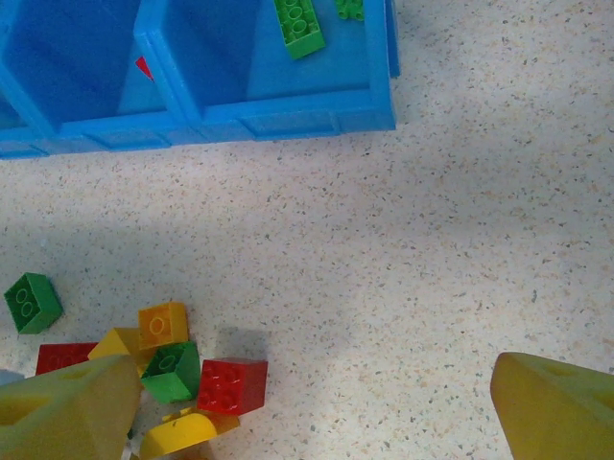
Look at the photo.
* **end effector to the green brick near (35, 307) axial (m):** 0.203
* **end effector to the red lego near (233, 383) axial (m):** 0.106
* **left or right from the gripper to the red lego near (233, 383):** left
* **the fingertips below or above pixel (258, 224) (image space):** below
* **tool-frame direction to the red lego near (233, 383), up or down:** down
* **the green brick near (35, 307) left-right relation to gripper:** left
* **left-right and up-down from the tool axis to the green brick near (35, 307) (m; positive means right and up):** -0.250, -0.136
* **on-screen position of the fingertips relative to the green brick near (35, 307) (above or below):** below
